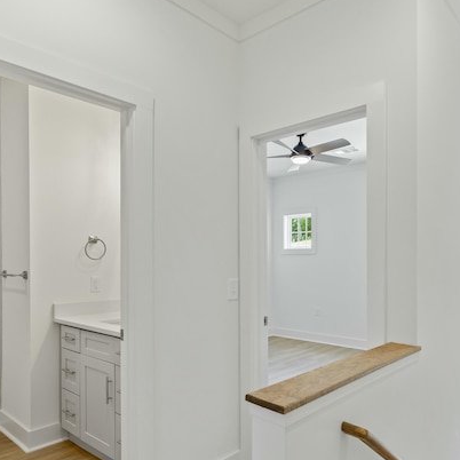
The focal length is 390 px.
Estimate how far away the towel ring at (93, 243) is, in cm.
322.9
